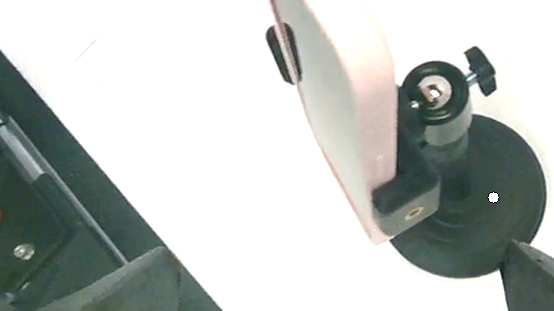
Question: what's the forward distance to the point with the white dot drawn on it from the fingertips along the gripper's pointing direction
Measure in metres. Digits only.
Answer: 0.141

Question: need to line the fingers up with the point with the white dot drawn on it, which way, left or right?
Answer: right

